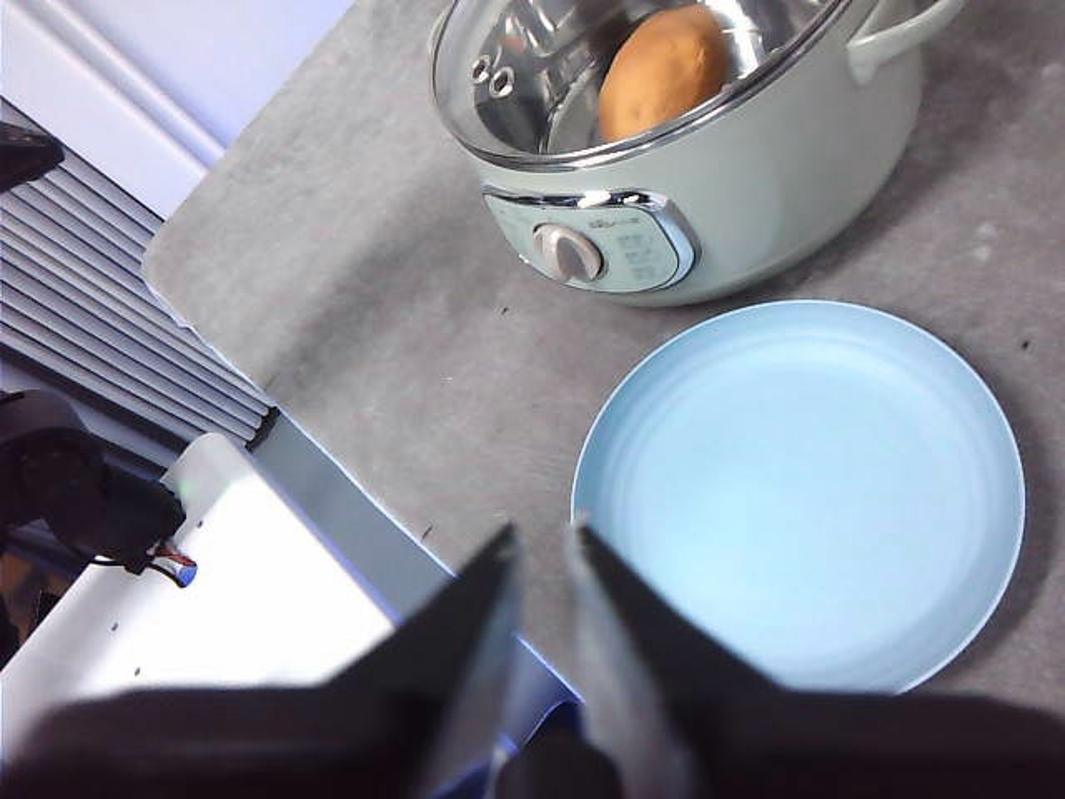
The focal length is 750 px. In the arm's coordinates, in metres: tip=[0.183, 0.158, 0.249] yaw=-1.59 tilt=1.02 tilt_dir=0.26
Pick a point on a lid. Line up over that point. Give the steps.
Lid: at (520, 65)
Going straight down, the gripper lands at: (773, 754)
Gap right in the picture ≈ -0.058 m
Gap up in the picture ≈ 0.323 m
Picture right, in the arm's axes = (cos(yaw), sin(yaw)) = (cos(-1.59), sin(-1.59)) = (-0.019, -1.000)
Picture up, in the arm's axes = (-sin(yaw), cos(yaw)) = (1.000, -0.019)
Move = gap right * picture right + gap up * picture up = -0.058 * (-0.019, -1.000) + 0.323 * (1.000, -0.019) = (0.324, 0.052) m
New position = tip + move = (0.183, 0.158) + (0.324, 0.052) = (0.507, 0.210) m
Length of the move = sqrt(0.324^2 + 0.052^2) = 0.328 m
Lined up before the move (within 0.02 m)? 0.328 >= 0.02, so no
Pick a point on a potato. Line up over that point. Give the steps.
Potato: at (671, 65)
Going straight down, the gripper lands at: (773, 754)
Gap right in the picture ≈ 0.018 m (measured parallel to the ground, though from here the point appears left of the landing spot)
Gap up in the picture ≈ 0.306 m
Picture right, in the arm's axes = (cos(yaw), sin(yaw)) = (cos(-1.59), sin(-1.59)) = (-0.019, -1.000)
Picture up, in the arm's axes = (-sin(yaw), cos(yaw)) = (1.000, -0.019)
Move = gap right * picture right + gap up * picture up = 0.018 * (-0.019, -1.000) + 0.306 * (1.000, -0.019) = (0.306, -0.024) m
New position = tip + move = (0.183, 0.158) + (0.306, -0.024) = (0.489, 0.134) m
Length of the move = sqrt(0.306^2 + (-0.024)^2) = 0.307 m
Lined up before the move (within 0.02 m)? 0.307 >= 0.02, so no
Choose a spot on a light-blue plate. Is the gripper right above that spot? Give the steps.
Light-blue plate: at (804, 470)
Going straight down, the gripper lands at: (773, 754)
Gap right in the picture ≈ 0.037 m
Gap up in the picture ≈ 0.121 m
Picture right, in the arm's axes = (cos(yaw), sin(yaw)) = (cos(-1.59), sin(-1.59)) = (-0.019, -1.000)
Picture up, in the arm's axes = (-sin(yaw), cos(yaw)) = (1.000, -0.019)
Move = gap right * picture right + gap up * picture up = 0.037 * (-0.019, -1.000) + 0.121 * (1.000, -0.019) = (0.120, -0.039) m
New position = tip + move = (0.183, 0.158) + (0.120, -0.039) = (0.303, 0.119) m
Length of the move = sqrt(0.120^2 + (-0.039)^2) = 0.126 m
Lined up (within 0.02 m)? 0.126 >= 0.02, so no
